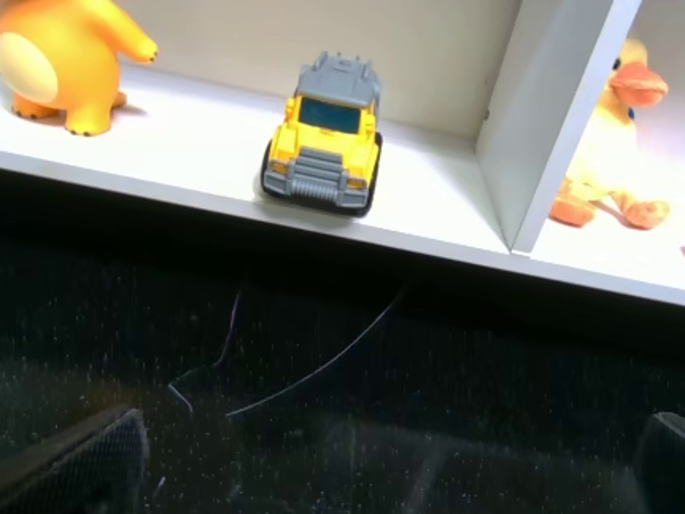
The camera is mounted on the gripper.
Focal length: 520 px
the yellow toy truck how wide
I need it in metres. Tell me briefly.
Around 0.053m, I'd say.
